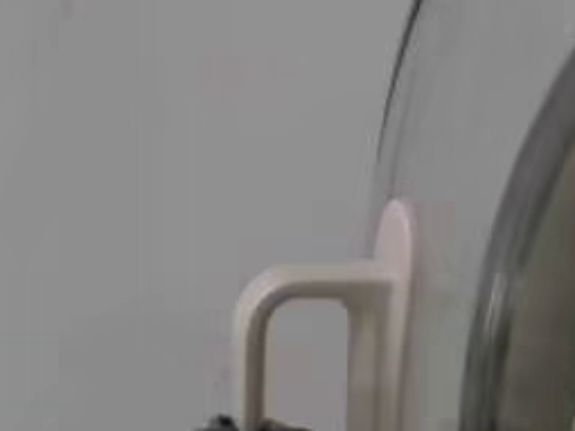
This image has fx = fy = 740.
From where this photo was taken, how far away is the surface at (357,23)?
A: 49.3 centimeters
B: 22.7 centimeters
A
I want to know how far the surface at (109,359) is from the camera.
A: 48.0 centimeters
B: 14.1 centimeters
C: 7.6 centimeters
D: 26.0 centimeters
A
Depth of the surface at (82,190) from the viewer?
A: 229.2 centimeters
B: 47.4 centimeters
C: 80.1 centimeters
D: 135.5 centimeters
B
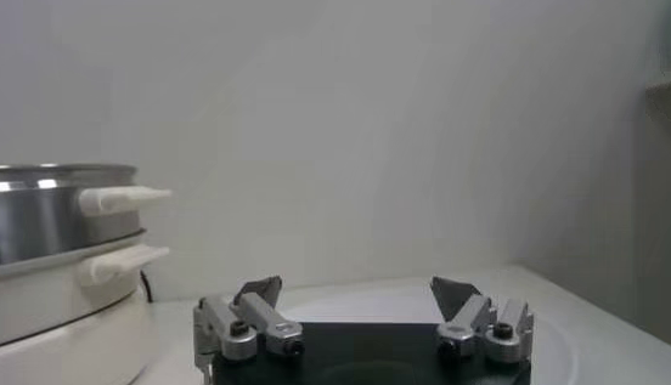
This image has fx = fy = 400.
From where this photo was taken, how far away is the surface at (101,73)?
A: 141.7 centimeters
B: 32.8 centimeters
C: 68.2 centimeters
C
I want to know how far the surface at (415,123) is from the camera.
A: 125.2 centimeters
B: 68.4 centimeters
C: 229.3 centimeters
D: 419.8 centimeters
B
Depth of the surface at (88,199) from the viewer?
A: 18.3 centimeters
B: 34.9 centimeters
C: 66.4 centimeters
B
